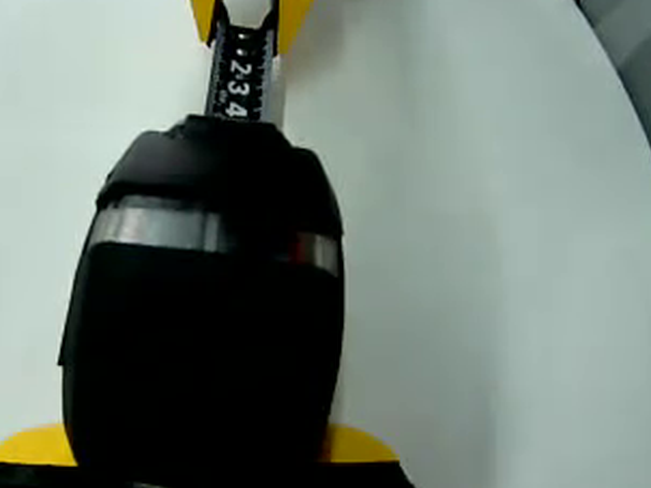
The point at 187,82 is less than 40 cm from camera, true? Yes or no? yes
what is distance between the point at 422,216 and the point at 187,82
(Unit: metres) 0.116 m
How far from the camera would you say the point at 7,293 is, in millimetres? 129 mm
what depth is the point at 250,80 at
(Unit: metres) 0.161 m
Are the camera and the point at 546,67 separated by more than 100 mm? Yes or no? yes
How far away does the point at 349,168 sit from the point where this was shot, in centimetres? 18.4 cm
